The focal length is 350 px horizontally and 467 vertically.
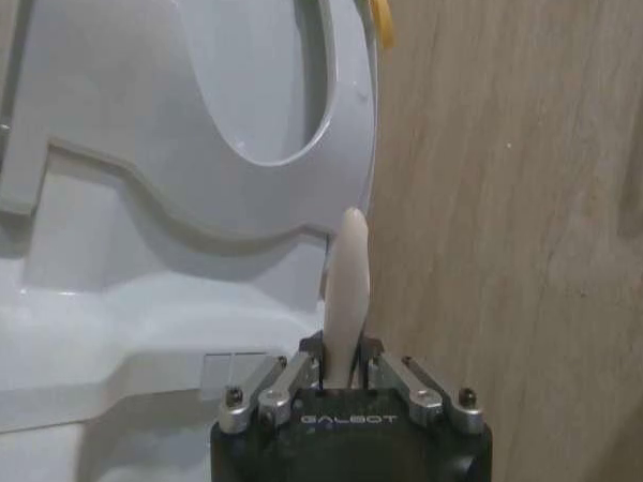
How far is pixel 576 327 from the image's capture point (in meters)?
0.54

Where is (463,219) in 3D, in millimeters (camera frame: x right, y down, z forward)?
(278, -33, 683)

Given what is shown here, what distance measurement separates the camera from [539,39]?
0.63 meters

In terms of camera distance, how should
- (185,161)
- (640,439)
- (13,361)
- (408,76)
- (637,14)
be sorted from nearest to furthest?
1. (13,361)
2. (185,161)
3. (640,439)
4. (637,14)
5. (408,76)

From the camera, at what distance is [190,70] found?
0.920ft

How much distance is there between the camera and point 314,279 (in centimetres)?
43.2

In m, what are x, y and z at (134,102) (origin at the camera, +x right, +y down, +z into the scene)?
(-0.139, -0.077, 0.258)

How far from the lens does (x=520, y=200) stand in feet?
2.03

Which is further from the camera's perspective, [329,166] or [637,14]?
[637,14]

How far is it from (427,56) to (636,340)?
1.813 ft

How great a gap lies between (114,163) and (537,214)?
627 millimetres

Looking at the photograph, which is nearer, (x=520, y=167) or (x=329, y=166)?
(x=329, y=166)

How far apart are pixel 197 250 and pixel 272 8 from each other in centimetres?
25.4

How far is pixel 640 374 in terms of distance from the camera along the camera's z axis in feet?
1.60

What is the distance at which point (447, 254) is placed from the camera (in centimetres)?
69.7

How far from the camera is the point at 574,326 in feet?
1.78

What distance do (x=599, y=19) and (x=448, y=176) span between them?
30.4 cm

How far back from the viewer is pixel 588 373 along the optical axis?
52.5cm

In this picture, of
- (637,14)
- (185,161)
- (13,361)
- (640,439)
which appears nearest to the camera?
(13,361)

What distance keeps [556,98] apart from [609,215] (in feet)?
0.57

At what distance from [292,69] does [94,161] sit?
10.26 inches

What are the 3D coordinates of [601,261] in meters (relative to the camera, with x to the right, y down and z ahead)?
(0.432, 0.024, 0.530)

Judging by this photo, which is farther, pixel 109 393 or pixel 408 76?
pixel 408 76
